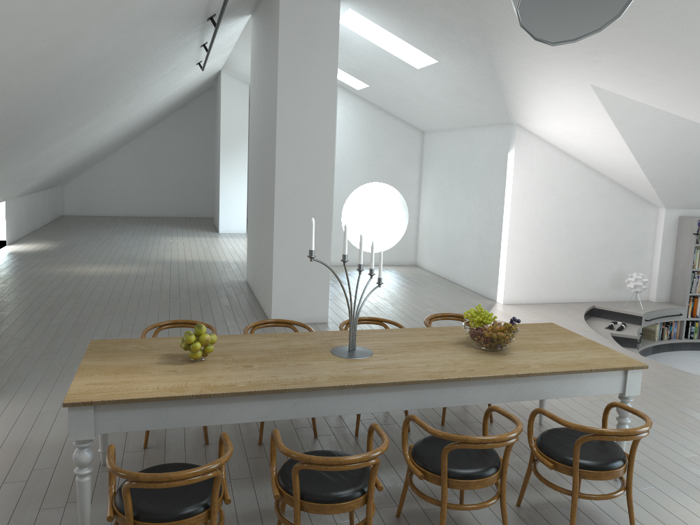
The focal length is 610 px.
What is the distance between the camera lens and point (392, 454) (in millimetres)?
4162

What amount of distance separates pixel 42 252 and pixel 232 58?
5.60 m

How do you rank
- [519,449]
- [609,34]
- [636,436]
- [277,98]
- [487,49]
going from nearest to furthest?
[636,436], [519,449], [609,34], [487,49], [277,98]

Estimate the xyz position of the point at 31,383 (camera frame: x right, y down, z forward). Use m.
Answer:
(-2.71, 1.18, 5.15)

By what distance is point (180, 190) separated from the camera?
63.4 ft

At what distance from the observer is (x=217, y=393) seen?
3045 mm

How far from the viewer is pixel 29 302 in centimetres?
785

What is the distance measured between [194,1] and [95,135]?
21.1 feet

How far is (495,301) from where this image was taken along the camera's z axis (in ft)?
29.7

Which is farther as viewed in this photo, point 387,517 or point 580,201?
point 580,201

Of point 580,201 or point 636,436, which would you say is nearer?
point 636,436

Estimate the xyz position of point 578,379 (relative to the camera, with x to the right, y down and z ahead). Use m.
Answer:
(1.39, 0.82, 3.69)

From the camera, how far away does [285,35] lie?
22.5 ft

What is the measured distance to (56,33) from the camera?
13.4 ft

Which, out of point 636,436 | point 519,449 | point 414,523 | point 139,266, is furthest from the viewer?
point 139,266

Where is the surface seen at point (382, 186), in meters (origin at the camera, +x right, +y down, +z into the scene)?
(1.01, -1.79, 18.94)

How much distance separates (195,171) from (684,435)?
16.9m

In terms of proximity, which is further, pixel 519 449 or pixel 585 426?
pixel 519 449

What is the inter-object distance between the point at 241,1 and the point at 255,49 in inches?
49.1

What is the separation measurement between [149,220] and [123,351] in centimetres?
1527

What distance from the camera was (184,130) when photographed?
19.1m

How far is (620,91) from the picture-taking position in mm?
6010

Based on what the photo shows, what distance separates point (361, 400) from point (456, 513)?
901 mm
